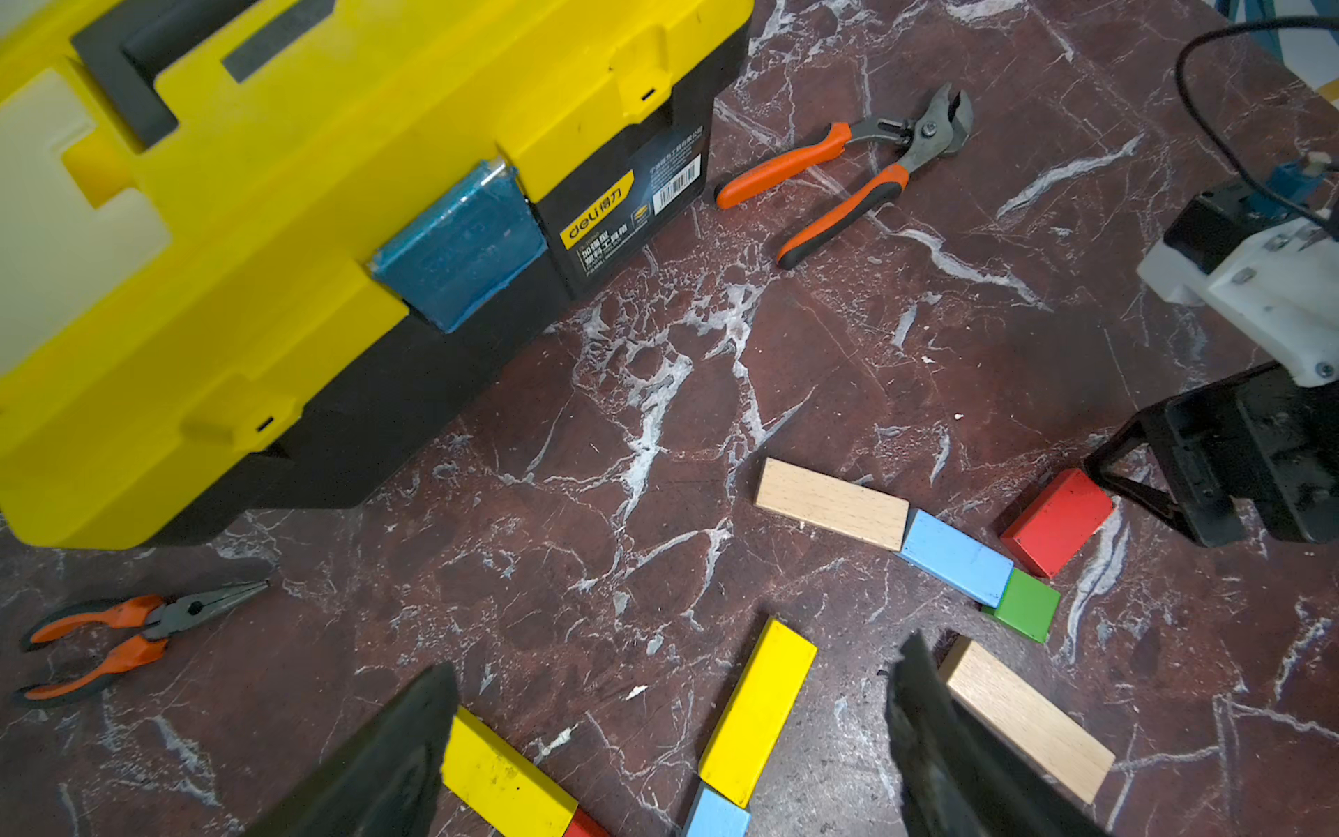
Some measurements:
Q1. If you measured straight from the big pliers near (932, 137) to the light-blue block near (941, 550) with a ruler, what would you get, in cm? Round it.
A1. Best guess: 27 centimetres.

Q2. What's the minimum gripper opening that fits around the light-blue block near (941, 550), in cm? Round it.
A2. The light-blue block near (941, 550): about 3 centimetres.

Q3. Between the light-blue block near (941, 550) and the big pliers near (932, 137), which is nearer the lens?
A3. The nearer one is the light-blue block.

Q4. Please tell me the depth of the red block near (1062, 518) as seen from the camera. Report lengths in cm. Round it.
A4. Looks like 28 centimetres.

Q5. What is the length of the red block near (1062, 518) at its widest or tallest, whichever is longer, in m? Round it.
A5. It measures roughly 0.06 metres.

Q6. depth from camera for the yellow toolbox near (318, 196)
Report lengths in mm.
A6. 155 millimetres from the camera.

